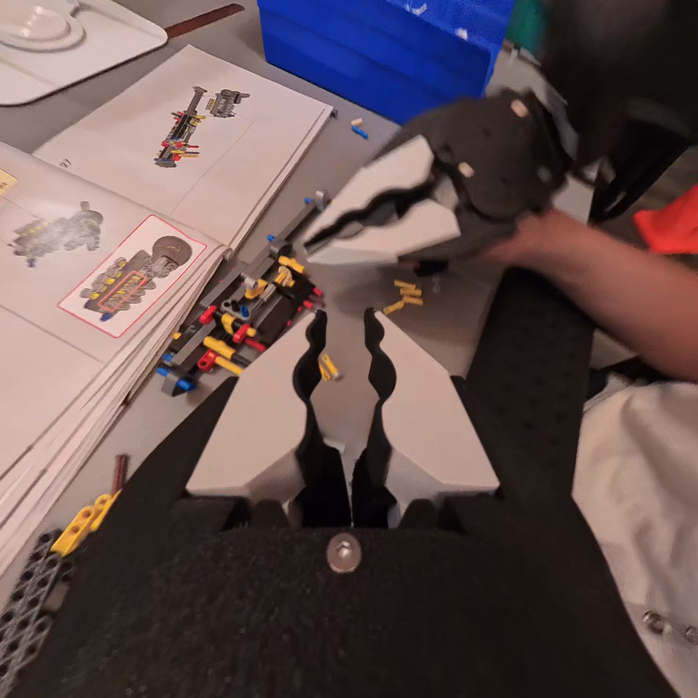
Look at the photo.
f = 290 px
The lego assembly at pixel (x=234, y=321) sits 208 mm from the camera.
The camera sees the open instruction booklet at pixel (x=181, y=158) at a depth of 286 mm.
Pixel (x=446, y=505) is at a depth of 62 mm.
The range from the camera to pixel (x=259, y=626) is 42 mm.
